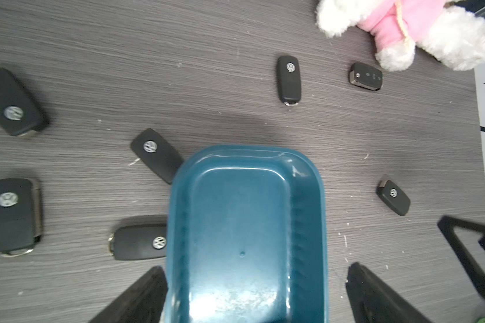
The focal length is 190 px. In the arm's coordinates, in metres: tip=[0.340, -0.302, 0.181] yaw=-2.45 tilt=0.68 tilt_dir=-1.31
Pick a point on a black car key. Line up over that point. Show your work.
Black car key: at (289, 84)
Where the gripper would land: (213, 228)
Gap right in the image ≈ 0.103 m
Gap up in the image ≈ 0.191 m
Image right, in the arm's axes = (cos(yaw), sin(yaw)) = (cos(-2.45), sin(-2.45)) = (-0.770, -0.638)
Image up, in the arm's axes = (-sin(yaw), cos(yaw)) = (0.638, -0.770)
Move = gap right × image right + gap up × image up = 0.103 × (-0.770, -0.638) + 0.191 × (0.638, -0.770) = (0.043, -0.213) m
New position = tip + move = (0.340, -0.302) + (0.043, -0.213) = (0.383, -0.515) m
Length of the move = √(0.043² + (-0.213)²) = 0.217 m
Already lined up (within 0.02 m)? 0.217 ≥ 0.02, so no
